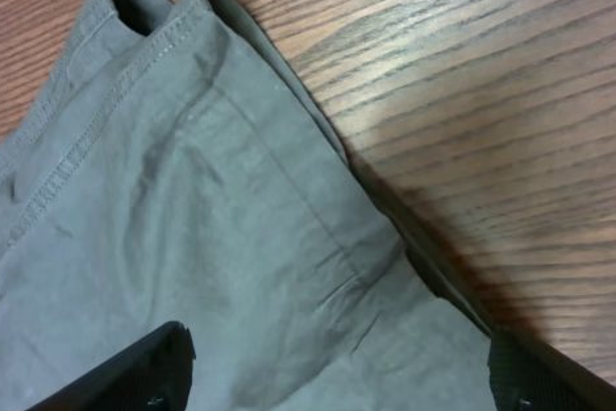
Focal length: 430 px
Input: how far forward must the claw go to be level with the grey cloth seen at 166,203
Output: about 153 mm
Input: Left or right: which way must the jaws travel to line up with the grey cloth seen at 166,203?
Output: left
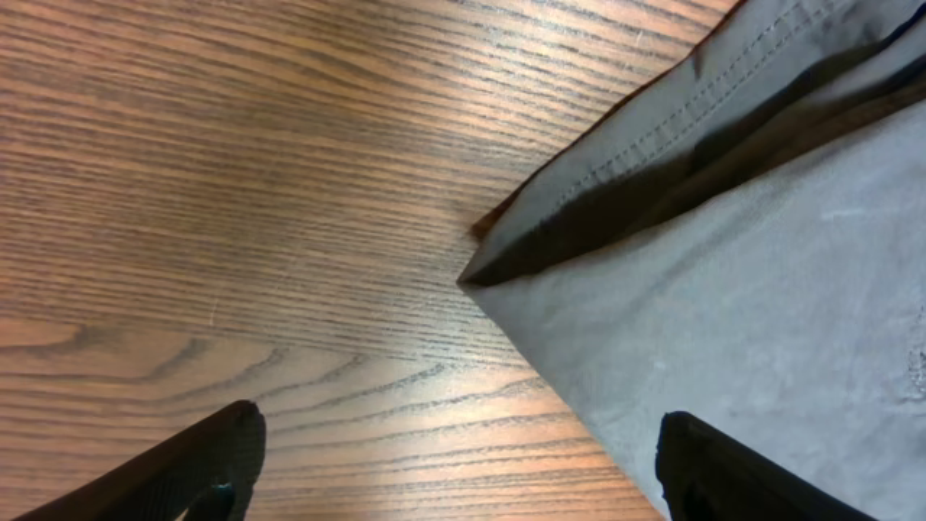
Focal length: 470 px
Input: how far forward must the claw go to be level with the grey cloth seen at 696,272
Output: about 97 mm
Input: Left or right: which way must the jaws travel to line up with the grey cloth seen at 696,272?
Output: right
